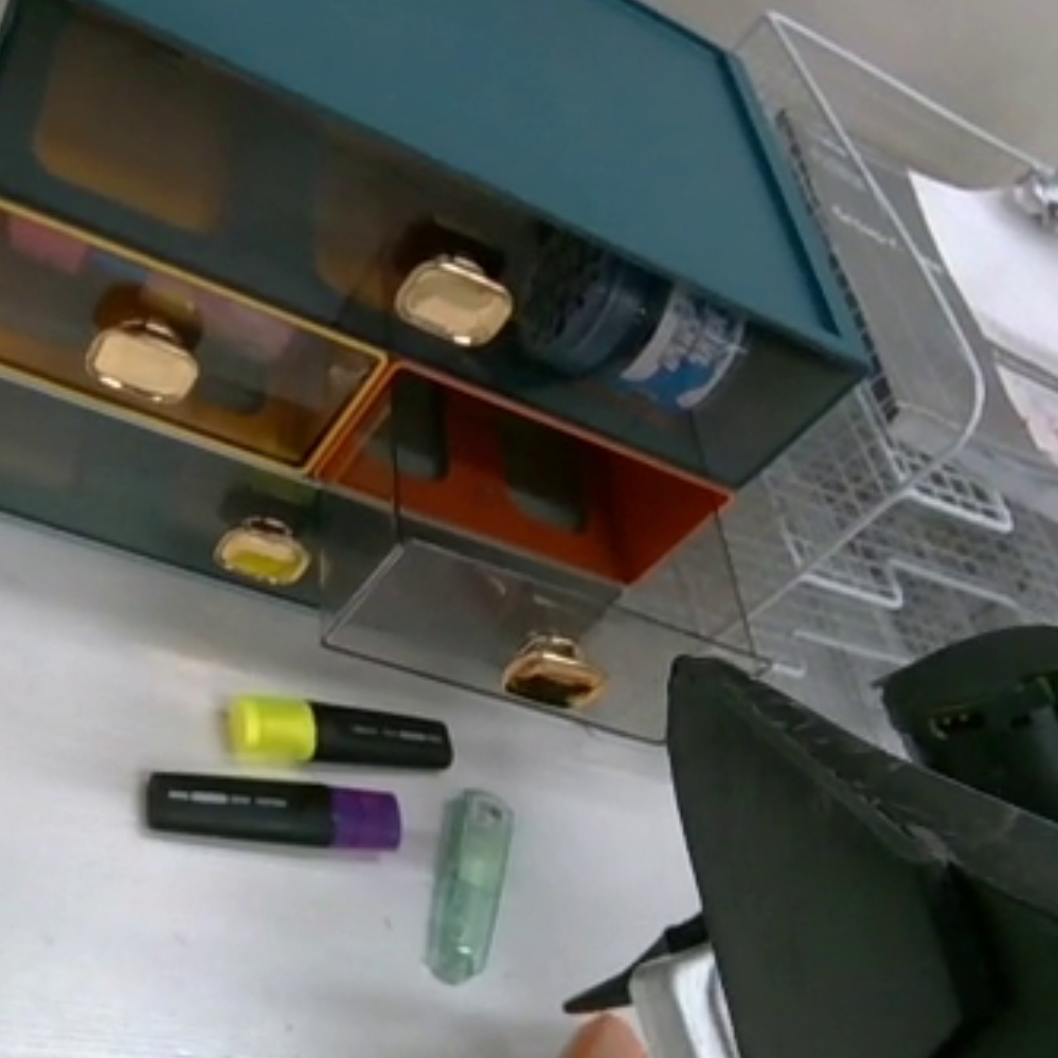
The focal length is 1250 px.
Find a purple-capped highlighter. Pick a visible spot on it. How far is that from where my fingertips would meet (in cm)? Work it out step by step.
Where the fingertips would meet: pixel (313, 684), depth ≈ 14.9 cm
Purple-capped highlighter: pixel (236, 808), depth ≈ 47.6 cm
Ahead = object depth - fingertip depth = 47.6 - 14.9 = 32.7 cm
Right of the fingertips ≈ -4.2 cm
Down from the fingertips ≈ 8.3 cm
Total distance = √(ahead² + right² + down²) = √(32.7² + (-4.2)² + 8.3²) = 34.0 cm
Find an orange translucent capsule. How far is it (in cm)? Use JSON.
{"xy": [602, 1056], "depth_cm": 49.0}
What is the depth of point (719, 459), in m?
0.499
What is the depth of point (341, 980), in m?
0.470
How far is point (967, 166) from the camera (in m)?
0.711
